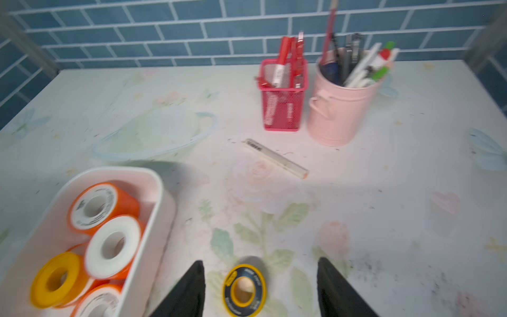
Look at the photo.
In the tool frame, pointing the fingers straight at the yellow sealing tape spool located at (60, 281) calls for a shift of 0.260 m left and 0.146 m down.
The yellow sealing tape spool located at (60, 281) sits 0.309 m from the gripper's fingertips.
